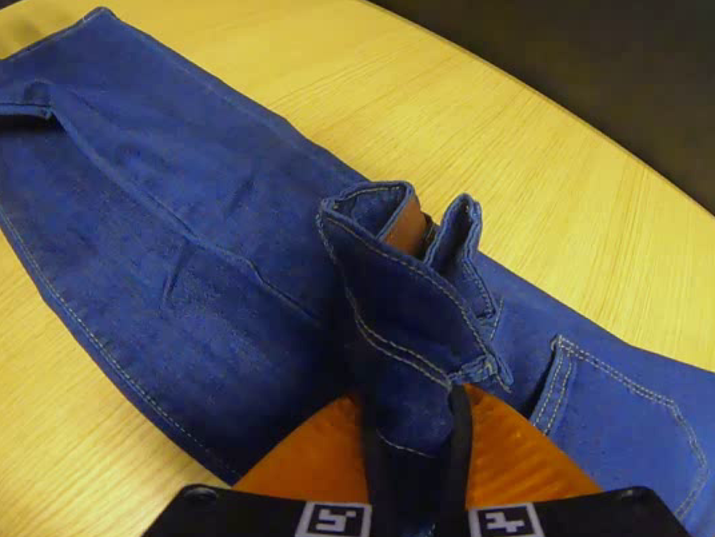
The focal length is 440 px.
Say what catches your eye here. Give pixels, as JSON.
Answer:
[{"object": "bunched waist", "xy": [411, 309]}, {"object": "back pocket", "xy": [624, 409]}]

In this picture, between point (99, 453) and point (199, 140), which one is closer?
point (99, 453)

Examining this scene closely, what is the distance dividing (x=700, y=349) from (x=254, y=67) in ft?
1.454

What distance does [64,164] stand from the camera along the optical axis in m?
0.218

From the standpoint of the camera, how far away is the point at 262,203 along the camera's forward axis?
0.227 meters

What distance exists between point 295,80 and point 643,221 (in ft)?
1.061

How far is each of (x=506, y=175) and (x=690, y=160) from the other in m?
0.199

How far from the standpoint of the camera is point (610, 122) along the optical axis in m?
0.336

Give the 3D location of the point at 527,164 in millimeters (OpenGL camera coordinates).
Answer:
(136, 91, -312)

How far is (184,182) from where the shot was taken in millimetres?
225

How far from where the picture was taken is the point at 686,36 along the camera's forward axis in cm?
20.6

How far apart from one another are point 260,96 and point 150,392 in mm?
247

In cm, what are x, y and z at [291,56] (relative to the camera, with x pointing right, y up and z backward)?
(-6.2, 20.6, -32.8)

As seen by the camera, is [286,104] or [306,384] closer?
[306,384]

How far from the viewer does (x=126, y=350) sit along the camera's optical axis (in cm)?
18.2

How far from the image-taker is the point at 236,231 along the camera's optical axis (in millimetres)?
218

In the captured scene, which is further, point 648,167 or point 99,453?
point 648,167

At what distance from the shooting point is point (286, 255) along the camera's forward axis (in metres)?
0.215
